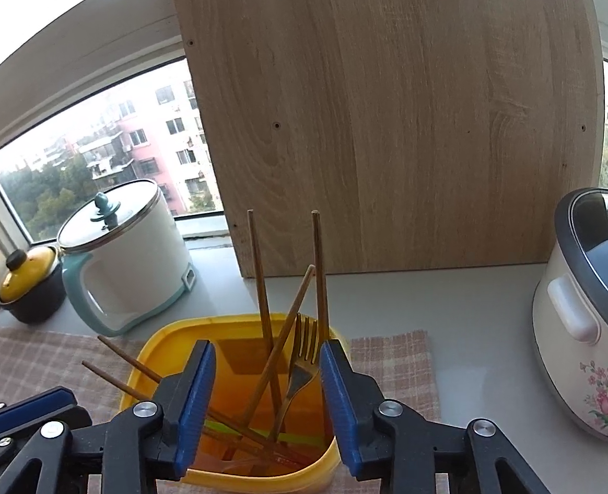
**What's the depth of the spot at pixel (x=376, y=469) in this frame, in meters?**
0.065

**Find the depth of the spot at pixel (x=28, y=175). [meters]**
0.522

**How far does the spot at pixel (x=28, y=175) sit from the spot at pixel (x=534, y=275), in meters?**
0.988

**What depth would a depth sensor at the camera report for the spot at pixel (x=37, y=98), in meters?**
0.352

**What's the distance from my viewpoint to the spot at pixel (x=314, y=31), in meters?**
0.288

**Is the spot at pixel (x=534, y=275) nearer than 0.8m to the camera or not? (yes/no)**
Yes.

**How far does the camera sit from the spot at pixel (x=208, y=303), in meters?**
0.431

